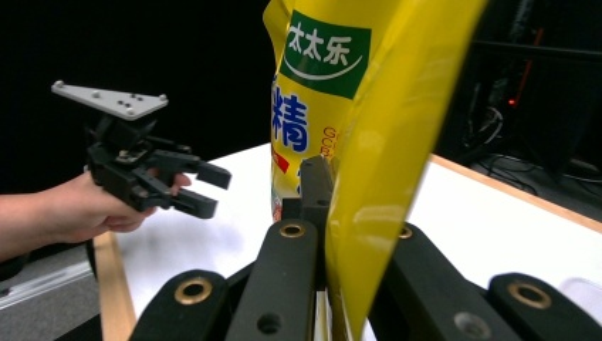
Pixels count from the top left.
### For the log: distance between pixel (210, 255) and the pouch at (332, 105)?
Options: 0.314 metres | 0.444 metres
0.314 metres

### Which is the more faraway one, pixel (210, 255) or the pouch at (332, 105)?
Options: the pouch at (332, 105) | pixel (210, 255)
pixel (210, 255)

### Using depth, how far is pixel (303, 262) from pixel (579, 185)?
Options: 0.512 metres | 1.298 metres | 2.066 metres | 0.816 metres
2.066 metres

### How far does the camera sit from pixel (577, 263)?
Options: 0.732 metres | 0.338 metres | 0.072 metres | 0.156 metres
0.338 metres

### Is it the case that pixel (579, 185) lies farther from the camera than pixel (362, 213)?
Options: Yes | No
Yes

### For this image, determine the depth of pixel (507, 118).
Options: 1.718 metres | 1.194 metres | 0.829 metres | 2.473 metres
1.718 metres

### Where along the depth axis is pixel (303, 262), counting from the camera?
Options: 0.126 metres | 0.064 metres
0.064 metres

